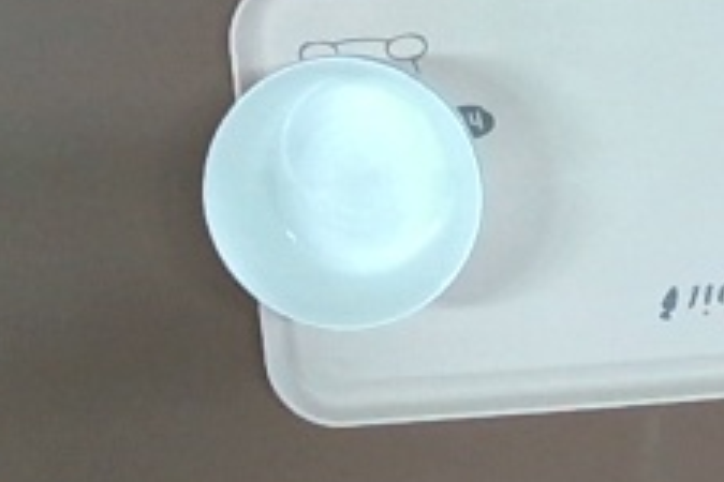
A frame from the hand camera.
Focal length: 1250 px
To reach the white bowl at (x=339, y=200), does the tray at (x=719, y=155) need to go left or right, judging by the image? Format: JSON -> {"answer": "left"}
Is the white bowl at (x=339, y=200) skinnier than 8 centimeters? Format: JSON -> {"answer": false}
